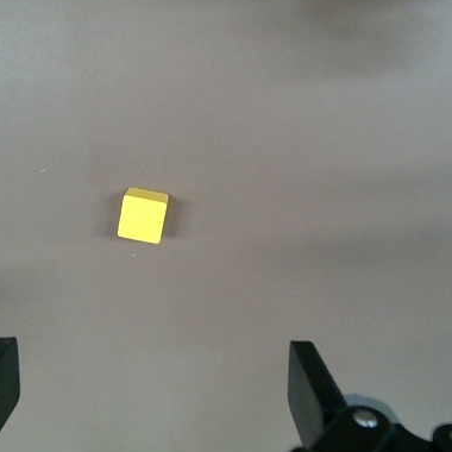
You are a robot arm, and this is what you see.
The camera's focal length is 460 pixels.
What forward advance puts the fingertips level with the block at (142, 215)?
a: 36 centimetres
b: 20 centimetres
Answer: a: 36 centimetres
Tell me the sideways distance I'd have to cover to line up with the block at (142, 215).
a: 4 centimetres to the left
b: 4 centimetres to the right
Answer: a: 4 centimetres to the left
